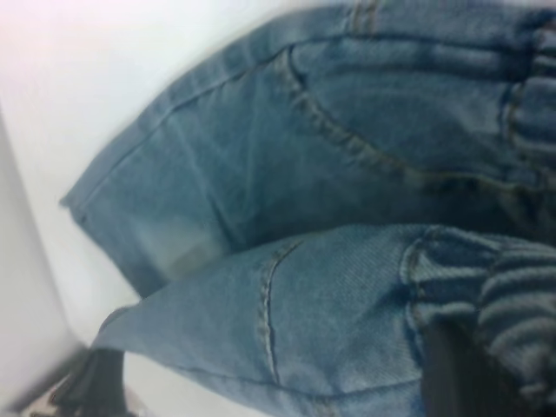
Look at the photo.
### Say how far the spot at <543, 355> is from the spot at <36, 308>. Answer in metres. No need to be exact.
0.83 m

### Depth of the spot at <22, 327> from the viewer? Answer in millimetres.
About 818 mm from the camera.

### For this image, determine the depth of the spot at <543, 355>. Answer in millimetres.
The spot at <543, 355> sits about 107 mm away.

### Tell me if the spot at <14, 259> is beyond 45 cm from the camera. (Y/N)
Y

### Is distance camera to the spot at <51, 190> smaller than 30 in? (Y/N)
Y

